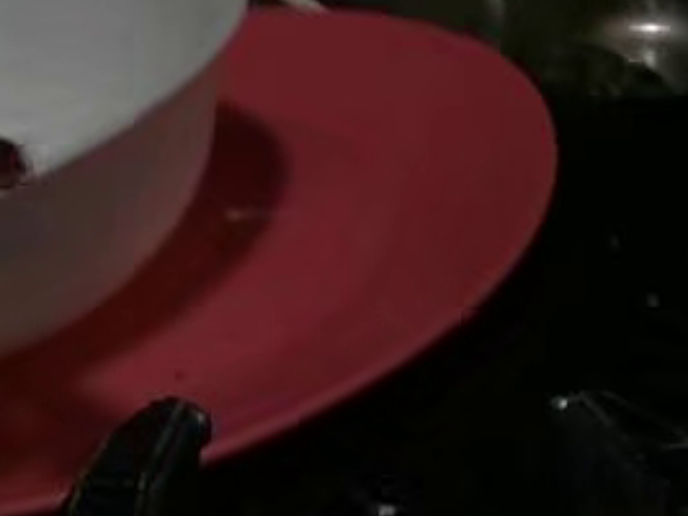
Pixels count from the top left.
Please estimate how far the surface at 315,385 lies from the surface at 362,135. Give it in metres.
0.107
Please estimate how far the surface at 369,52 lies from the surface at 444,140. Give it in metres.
0.055
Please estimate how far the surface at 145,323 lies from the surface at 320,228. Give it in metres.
0.046
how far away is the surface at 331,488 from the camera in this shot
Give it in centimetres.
17.0
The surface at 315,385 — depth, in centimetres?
17.0
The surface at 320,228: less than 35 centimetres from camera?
Yes.
